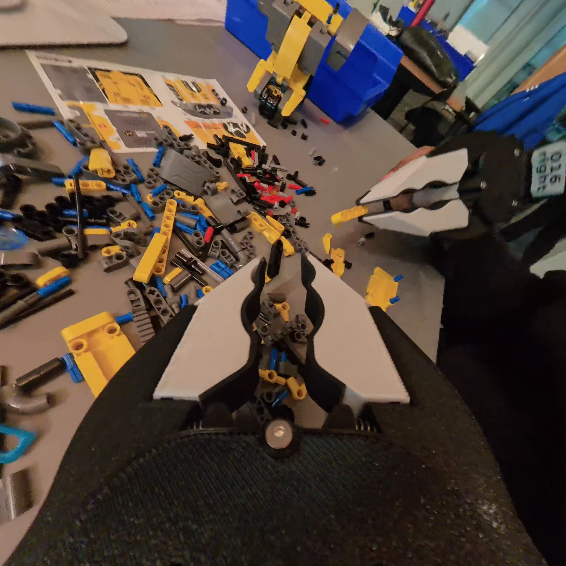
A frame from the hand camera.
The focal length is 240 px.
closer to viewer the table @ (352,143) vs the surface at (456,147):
surface at (456,147)
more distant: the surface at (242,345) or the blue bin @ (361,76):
blue bin @ (361,76)
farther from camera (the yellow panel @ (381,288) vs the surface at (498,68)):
surface at (498,68)
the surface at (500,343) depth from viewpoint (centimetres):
28
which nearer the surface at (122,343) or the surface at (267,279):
surface at (122,343)
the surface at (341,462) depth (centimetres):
5
